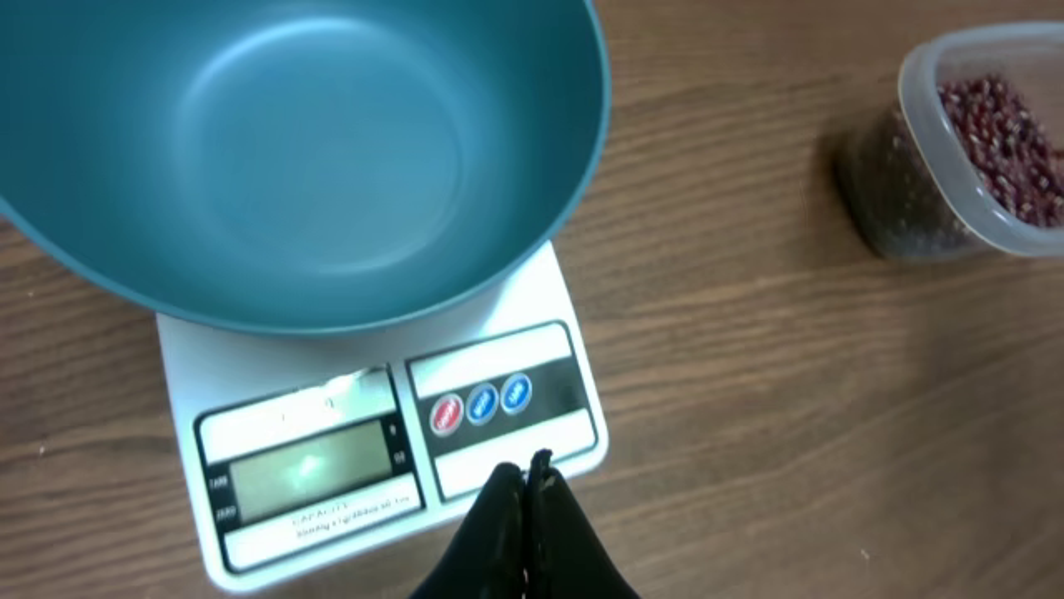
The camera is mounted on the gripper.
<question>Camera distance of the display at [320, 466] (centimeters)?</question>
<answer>19.1 cm.</answer>
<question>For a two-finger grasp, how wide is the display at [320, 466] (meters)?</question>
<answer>0.020 m.</answer>
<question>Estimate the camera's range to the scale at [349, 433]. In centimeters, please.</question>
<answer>19.5 cm.</answer>
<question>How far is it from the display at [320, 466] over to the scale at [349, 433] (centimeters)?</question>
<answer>1.5 cm.</answer>
